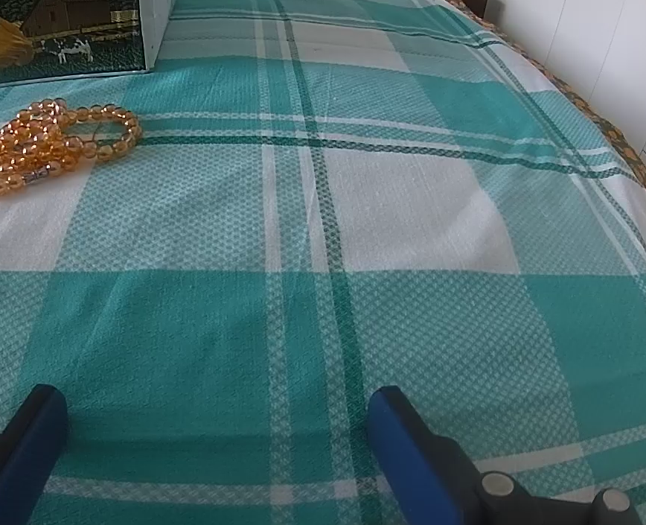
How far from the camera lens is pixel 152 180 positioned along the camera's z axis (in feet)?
0.570

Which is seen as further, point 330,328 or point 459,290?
point 459,290

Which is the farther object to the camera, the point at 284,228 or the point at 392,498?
the point at 284,228

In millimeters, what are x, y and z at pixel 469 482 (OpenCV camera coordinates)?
(30, 41, 77)

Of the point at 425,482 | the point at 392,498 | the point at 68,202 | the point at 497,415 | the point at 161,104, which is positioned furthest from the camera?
the point at 161,104

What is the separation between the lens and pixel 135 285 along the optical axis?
0.138 meters

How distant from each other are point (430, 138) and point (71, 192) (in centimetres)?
17.7

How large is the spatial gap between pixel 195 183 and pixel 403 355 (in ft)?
0.341

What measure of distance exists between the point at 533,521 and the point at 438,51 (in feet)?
1.115

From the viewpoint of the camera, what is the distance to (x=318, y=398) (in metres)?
0.124

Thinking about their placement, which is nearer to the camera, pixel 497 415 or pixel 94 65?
pixel 497 415

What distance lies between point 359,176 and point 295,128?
0.044 metres

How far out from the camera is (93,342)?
0.397ft

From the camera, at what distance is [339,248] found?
16.5 centimetres

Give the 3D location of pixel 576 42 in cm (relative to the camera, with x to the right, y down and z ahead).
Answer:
(129.7, -102.0, 179.1)

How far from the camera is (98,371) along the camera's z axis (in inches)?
4.53

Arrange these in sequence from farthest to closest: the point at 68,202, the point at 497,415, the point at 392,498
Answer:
the point at 68,202
the point at 497,415
the point at 392,498

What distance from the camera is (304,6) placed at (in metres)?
0.361

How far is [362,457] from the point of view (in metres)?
0.114

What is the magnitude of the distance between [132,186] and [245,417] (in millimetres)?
105

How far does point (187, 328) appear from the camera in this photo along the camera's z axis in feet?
0.430

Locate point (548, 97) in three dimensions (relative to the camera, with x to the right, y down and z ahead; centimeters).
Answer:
(18.0, -12.2, 30.6)
